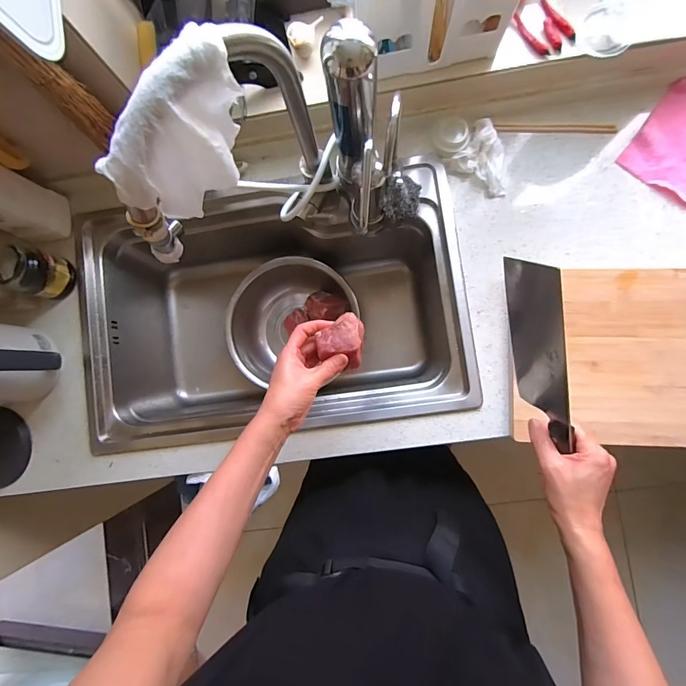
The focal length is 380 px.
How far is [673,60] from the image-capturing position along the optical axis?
0.58 m

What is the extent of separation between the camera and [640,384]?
0.59m

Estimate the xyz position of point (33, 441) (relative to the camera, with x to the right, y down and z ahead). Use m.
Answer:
(-0.537, 0.171, 0.660)

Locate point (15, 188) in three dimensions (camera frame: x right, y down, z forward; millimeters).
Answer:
(-501, -236, 582)

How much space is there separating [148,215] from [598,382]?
65.7 centimetres

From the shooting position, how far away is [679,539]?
4.649ft

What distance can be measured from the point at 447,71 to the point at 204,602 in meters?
0.76

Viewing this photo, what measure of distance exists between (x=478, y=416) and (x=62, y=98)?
710 mm

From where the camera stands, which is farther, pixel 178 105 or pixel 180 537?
pixel 180 537

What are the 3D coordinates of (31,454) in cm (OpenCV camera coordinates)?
(-54.0, 19.3, 65.8)

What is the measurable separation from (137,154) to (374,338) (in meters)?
0.69

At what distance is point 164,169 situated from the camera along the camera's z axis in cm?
33.4

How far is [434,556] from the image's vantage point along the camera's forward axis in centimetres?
42.6

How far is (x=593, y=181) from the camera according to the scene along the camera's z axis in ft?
2.05

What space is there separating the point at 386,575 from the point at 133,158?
44.2 cm

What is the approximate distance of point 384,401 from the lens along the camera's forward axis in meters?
0.65

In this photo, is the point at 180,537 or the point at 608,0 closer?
the point at 180,537

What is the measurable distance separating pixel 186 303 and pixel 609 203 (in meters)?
0.87

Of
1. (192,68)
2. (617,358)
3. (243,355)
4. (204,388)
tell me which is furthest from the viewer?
(204,388)

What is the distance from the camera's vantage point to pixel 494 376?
61.8 centimetres

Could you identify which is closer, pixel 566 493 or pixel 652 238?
pixel 566 493

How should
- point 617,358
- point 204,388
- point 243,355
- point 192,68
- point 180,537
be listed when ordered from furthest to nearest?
1. point 204,388
2. point 243,355
3. point 617,358
4. point 180,537
5. point 192,68

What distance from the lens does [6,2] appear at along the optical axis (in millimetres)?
333
